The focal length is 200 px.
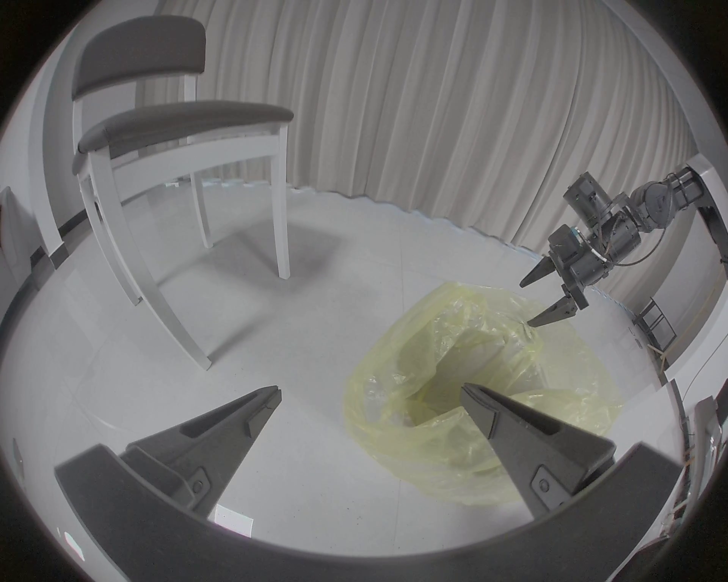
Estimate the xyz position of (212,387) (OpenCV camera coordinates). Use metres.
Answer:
(-0.260, 0.166, 0.267)

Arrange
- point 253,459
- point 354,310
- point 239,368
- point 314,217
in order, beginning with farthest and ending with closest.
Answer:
point 314,217 > point 354,310 > point 239,368 > point 253,459

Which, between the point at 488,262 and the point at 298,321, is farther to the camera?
the point at 488,262

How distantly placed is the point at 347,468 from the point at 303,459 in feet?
0.226

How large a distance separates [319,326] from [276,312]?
0.092 meters

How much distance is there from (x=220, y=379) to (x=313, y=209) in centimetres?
56.8

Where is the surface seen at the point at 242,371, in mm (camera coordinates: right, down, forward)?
(-212, 141, 298)

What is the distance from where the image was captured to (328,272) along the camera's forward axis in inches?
18.50

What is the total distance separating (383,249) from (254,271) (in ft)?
1.151

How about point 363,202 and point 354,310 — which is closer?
point 354,310

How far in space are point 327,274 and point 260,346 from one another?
221 millimetres

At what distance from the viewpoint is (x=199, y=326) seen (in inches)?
12.87

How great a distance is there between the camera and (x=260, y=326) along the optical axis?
358mm

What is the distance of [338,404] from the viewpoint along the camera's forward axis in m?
0.299

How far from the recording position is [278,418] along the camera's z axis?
0.266 metres

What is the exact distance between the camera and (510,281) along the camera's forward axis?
57.6cm

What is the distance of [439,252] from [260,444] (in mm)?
647

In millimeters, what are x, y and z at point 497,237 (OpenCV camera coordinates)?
(583, -237, 749)

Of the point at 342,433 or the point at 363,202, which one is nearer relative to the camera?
the point at 342,433

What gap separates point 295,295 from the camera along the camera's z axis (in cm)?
41.6

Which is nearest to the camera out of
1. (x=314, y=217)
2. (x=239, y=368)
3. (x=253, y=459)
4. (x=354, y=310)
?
(x=253, y=459)

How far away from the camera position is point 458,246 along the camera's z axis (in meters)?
0.635

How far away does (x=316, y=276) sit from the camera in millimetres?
457
